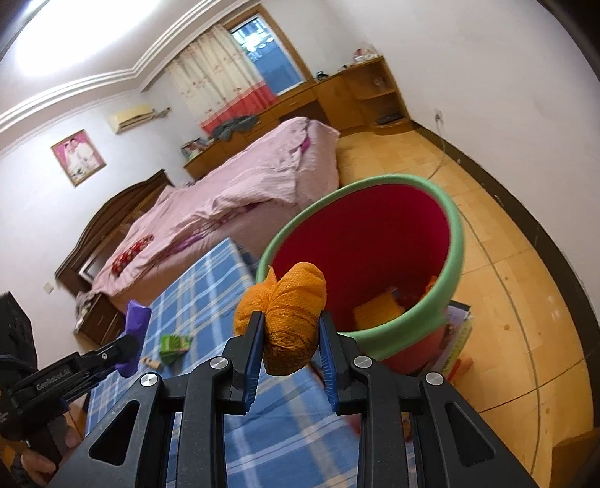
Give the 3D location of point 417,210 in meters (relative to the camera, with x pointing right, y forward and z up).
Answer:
(0.158, 0.289, 0.047)

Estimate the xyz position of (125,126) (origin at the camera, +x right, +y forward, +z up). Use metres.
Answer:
(-2.361, 2.270, 1.664)

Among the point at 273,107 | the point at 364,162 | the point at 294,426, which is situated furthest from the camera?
the point at 273,107

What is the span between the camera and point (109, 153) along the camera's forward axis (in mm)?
2087

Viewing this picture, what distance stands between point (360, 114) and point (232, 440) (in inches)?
117.06

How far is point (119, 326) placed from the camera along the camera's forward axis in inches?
58.08

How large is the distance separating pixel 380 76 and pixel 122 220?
3164 millimetres

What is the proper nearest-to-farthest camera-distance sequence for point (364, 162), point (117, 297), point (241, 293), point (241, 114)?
1. point (241, 293)
2. point (117, 297)
3. point (364, 162)
4. point (241, 114)

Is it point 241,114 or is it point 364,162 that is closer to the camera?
point 364,162

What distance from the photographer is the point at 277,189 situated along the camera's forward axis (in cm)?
82.6

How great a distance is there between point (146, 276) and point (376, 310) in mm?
1316

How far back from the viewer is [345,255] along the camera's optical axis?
38.8cm

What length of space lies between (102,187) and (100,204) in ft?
0.755

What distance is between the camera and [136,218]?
87.71 inches

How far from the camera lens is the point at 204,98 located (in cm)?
290.3

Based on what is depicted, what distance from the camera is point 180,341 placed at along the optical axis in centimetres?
30.1

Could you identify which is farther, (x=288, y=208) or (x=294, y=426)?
(x=288, y=208)

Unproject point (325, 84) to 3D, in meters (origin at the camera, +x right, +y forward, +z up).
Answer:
(0.319, 2.349, 1.906)

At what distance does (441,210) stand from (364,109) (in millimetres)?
2572

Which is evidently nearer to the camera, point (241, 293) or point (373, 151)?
point (241, 293)

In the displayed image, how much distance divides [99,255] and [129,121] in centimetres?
197.7

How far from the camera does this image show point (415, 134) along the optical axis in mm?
1870

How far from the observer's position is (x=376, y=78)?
1925mm
